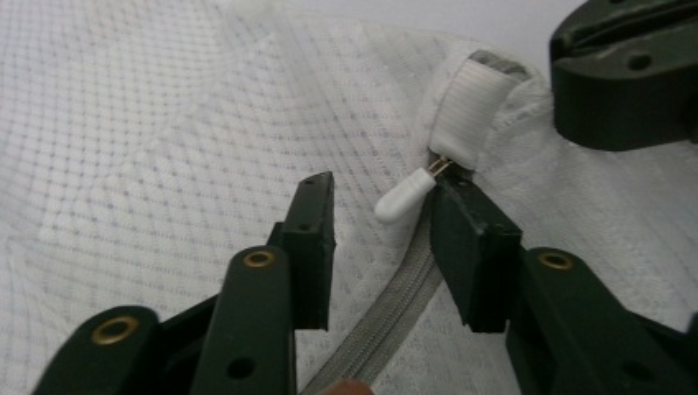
What is the depth value of the grey zipper at pixel x=387, y=316 in cm? Roughly is fine. Don't use digits. Eleven centimetres
Which is farther out, the point at x=425, y=153 or the point at x=46, y=89? The point at x=46, y=89
What distance is the point at x=310, y=274 from the camera at in cm? Roughly is fine. Don't use digits. Eight centimetres
Using depth, how far is the point at x=130, y=134 from the grey zipper at pixel x=387, y=316 in cm? Roughly is fine. Don't use digits. Fourteen centimetres
